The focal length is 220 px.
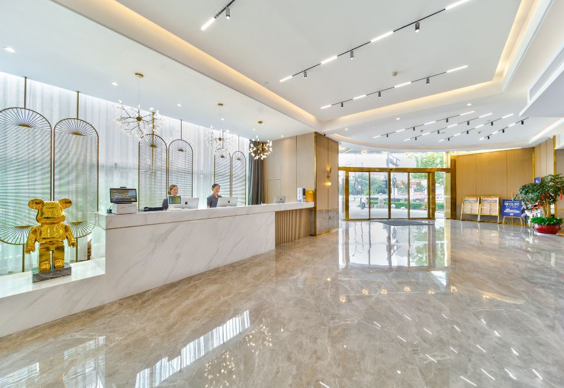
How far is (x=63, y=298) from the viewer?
2771 millimetres

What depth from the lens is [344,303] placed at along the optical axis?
10.1 ft

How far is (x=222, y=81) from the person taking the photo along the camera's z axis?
440 centimetres

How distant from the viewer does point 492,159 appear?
11.6 m

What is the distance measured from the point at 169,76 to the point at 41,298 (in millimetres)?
3863

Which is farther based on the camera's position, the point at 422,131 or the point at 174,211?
the point at 422,131

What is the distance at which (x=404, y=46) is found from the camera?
3797mm

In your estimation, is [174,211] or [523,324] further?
[174,211]

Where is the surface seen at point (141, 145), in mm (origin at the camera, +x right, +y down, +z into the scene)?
(-3838, -1322, 6035)

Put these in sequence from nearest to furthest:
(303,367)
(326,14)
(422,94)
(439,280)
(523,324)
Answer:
(303,367)
(523,324)
(326,14)
(439,280)
(422,94)

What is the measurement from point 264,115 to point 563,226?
1189cm

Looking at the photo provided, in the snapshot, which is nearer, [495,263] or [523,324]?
[523,324]

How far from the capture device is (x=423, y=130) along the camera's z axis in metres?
8.68

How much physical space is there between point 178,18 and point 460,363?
5.19 meters

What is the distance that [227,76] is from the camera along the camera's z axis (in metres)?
4.50

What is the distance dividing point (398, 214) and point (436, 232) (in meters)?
4.63

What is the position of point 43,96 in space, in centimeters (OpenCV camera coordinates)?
(-490, -200, 455)

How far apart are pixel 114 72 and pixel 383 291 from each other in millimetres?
6014

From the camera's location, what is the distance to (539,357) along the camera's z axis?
206cm

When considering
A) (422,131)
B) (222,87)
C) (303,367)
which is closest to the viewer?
(303,367)

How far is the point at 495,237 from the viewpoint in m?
7.50

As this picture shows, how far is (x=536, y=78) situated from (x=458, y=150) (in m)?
8.23

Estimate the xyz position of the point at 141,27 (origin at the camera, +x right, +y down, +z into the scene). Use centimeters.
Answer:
(-210, -248, 330)
